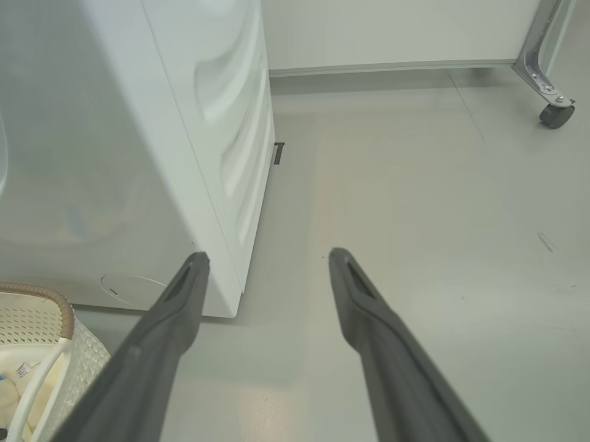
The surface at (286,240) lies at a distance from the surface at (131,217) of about 30 centimeters.
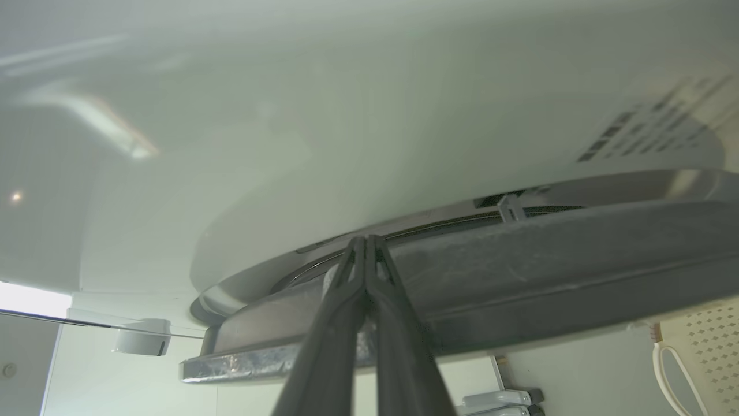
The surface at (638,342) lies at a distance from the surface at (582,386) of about 25 centimeters.
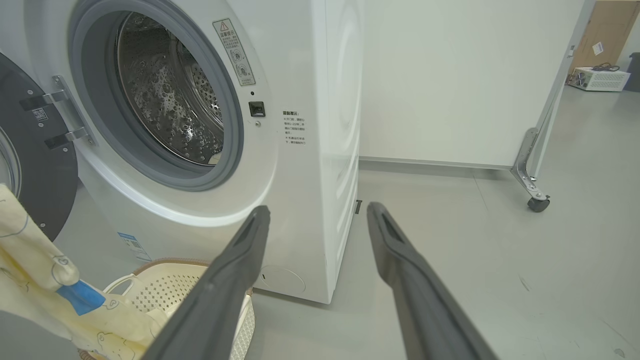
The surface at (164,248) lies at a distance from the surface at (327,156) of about 51 centimeters.
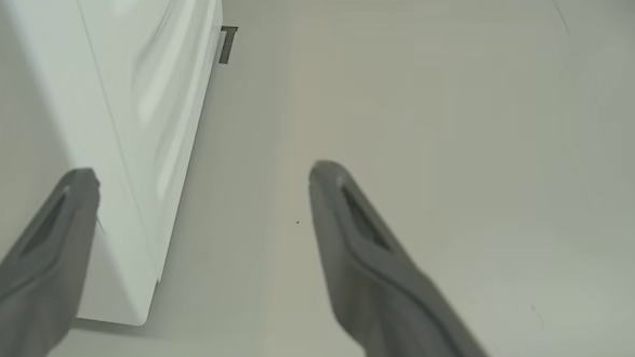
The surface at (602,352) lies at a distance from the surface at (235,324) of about 28 centimeters.
